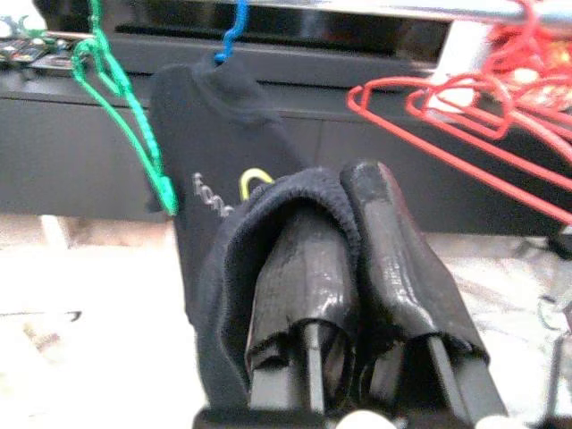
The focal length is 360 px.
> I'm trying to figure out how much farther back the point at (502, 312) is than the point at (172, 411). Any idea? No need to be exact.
About 31 centimetres.
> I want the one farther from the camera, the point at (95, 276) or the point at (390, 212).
I think the point at (95, 276).
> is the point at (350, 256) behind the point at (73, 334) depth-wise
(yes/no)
No.
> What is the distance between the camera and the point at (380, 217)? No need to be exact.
6 centimetres or so.
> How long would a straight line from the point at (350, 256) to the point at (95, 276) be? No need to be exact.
roughly 122 centimetres
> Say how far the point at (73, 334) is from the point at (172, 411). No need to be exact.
I'd say 35 centimetres.
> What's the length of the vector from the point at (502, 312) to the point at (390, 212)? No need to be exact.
Around 129 centimetres, point to point.
